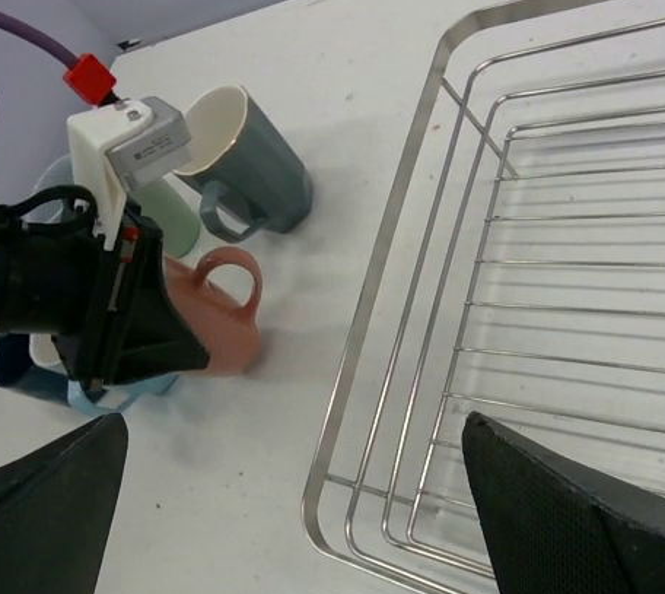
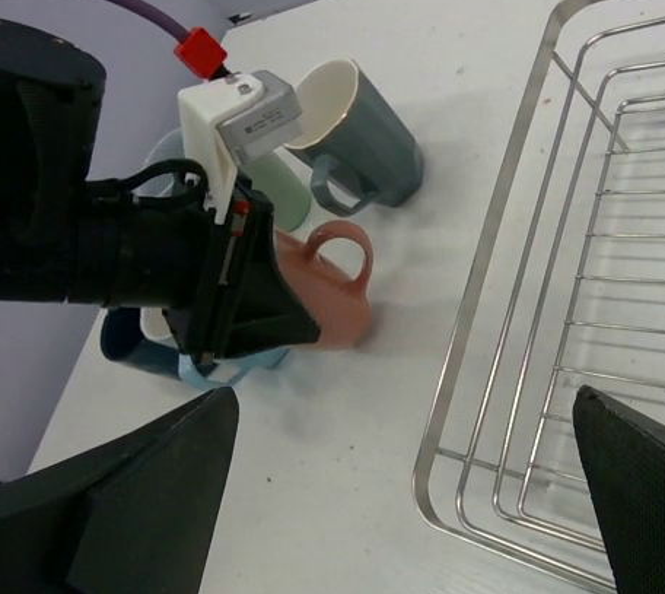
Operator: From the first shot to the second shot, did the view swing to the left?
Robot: yes
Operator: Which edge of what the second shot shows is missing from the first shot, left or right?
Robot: left
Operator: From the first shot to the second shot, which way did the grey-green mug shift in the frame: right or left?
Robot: right
